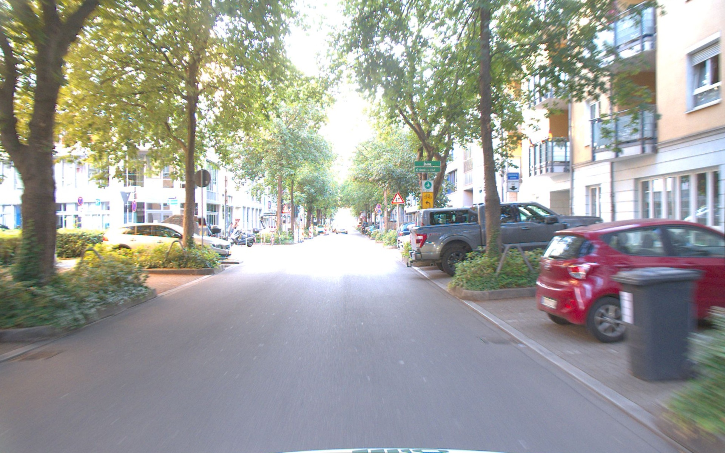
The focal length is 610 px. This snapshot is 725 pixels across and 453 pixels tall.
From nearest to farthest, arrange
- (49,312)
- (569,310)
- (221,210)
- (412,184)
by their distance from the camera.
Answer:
(569,310) → (49,312) → (412,184) → (221,210)

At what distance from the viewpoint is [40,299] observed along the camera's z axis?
28.7ft

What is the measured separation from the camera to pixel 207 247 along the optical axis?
849 inches

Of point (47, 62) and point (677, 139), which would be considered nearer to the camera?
point (47, 62)

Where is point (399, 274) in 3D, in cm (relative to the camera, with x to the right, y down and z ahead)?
(96, 150, 1871)

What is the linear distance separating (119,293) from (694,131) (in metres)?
14.3

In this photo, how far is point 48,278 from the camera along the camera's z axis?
32.6ft

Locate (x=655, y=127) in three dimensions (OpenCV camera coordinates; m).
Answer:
(8.35, -2.65, 17.73)

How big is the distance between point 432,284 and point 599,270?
799 centimetres

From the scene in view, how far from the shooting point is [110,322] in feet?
33.2

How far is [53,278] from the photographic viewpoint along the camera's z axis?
10.1 meters

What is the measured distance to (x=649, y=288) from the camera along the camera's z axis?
5968 mm

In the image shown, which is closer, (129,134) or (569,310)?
(569,310)

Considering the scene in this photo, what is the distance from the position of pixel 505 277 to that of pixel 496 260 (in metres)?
0.48

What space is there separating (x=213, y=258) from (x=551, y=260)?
13722 millimetres

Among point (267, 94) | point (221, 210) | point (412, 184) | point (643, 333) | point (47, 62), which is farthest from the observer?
point (221, 210)

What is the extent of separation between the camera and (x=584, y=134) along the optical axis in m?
23.1

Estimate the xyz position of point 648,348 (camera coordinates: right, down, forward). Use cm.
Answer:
(276, 118, 600)

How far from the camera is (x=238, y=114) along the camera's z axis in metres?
23.6

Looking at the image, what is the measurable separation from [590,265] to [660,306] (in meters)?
2.11

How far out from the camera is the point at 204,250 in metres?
20.2

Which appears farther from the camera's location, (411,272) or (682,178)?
(411,272)

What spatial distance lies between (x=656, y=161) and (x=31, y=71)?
1602cm
